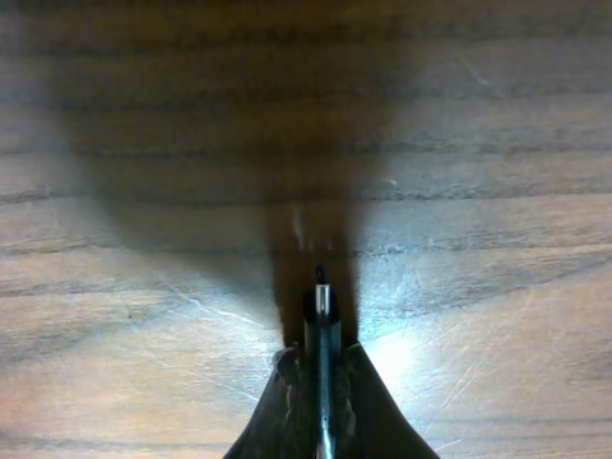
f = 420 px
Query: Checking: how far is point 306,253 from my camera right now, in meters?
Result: 0.075 meters
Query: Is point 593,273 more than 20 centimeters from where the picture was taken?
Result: no
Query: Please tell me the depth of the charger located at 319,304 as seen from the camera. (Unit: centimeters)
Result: 8.4 centimeters
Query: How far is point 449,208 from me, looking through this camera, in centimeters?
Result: 6.9 centimeters
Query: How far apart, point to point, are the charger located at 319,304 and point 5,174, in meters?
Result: 0.057 meters
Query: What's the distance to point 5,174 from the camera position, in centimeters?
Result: 6.2 centimeters
